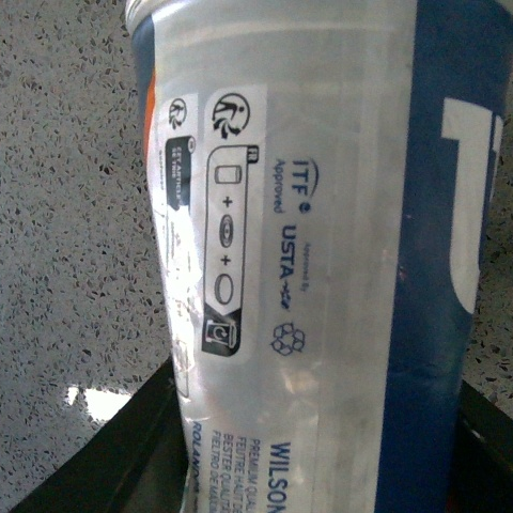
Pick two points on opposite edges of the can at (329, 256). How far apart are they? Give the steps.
Real span ≈ 5.2 cm
Endpoints: (160, 256), (479, 256)
Span in pixels = 479 - 160 = 319 px
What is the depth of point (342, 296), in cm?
6.3
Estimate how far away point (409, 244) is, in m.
0.063
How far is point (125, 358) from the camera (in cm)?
16.7
